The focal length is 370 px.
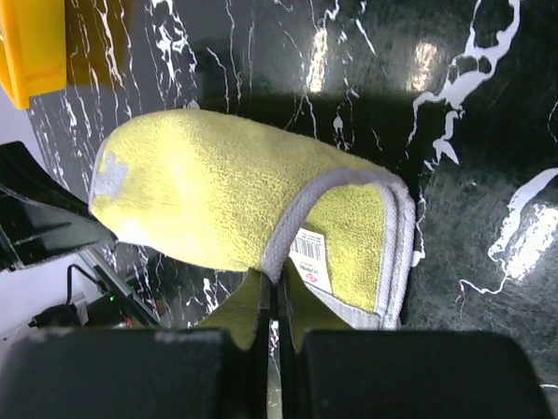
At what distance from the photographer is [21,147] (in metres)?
0.31

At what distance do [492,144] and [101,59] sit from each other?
363mm

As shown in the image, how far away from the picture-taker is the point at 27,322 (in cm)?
91.2

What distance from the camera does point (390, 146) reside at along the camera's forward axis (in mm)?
178

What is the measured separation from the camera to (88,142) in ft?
1.60

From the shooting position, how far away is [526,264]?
0.15m

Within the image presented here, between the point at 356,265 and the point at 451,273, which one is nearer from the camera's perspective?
the point at 451,273

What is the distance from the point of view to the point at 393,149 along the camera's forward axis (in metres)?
0.18

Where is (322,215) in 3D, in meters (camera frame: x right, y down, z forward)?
(0.026, 0.004, 0.214)

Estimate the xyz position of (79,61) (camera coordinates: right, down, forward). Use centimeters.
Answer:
(-22.1, -16.4, 40.3)

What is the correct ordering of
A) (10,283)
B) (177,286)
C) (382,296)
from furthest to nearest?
(10,283)
(177,286)
(382,296)

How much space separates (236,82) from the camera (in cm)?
23.8

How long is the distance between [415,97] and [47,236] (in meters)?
0.30

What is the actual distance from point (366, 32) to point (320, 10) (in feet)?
0.09

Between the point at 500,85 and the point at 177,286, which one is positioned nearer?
the point at 500,85

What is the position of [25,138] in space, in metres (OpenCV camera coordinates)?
(-0.498, -0.139, 0.713)

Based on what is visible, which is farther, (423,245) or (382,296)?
(382,296)

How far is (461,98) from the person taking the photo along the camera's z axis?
0.15m

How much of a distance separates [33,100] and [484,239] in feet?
2.27

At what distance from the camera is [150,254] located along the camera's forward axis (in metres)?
0.49

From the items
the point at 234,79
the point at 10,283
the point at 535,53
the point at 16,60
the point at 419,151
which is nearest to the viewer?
the point at 535,53

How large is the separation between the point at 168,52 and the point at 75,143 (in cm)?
33.2

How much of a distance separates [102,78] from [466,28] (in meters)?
0.36
